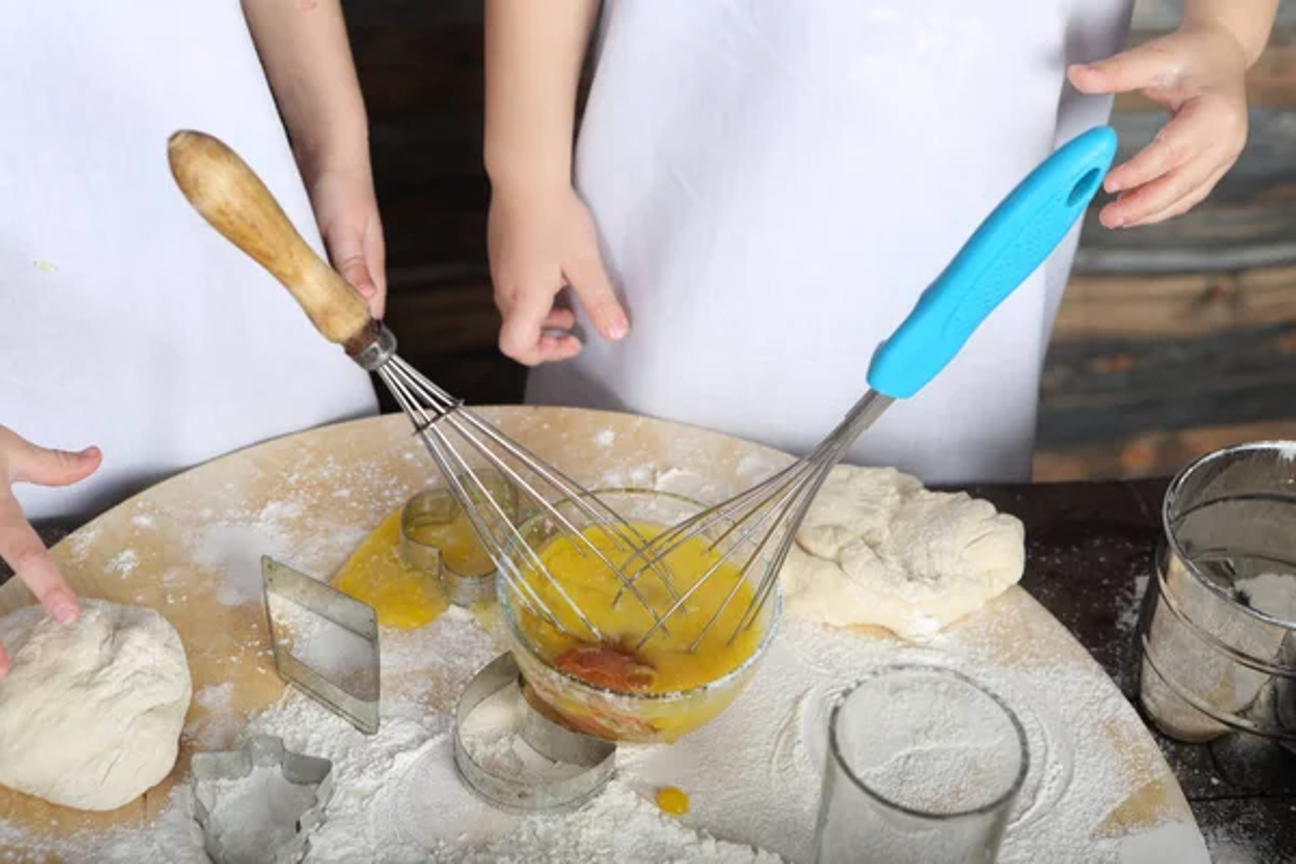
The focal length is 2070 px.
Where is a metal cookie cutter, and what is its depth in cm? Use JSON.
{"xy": [325, 644], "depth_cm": 91.1}
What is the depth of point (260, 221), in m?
0.76
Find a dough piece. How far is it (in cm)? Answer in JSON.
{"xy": [899, 554], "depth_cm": 94.3}
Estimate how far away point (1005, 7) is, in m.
1.01
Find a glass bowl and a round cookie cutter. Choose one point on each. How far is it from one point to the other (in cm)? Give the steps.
Glass bowl: at (608, 700), depth: about 81.2 cm
Round cookie cutter: at (538, 741), depth: about 87.2 cm
Difference in the image plane: about 3.9 cm
Depth difference = 87.2 - 81.2 = 6.0 cm
Straight-line distance = sqrt(difference in the image plane^2 + depth difference^2) = sqrt(3.9^2 + 6.0^2) = 7.2 cm
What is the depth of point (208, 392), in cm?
105.7
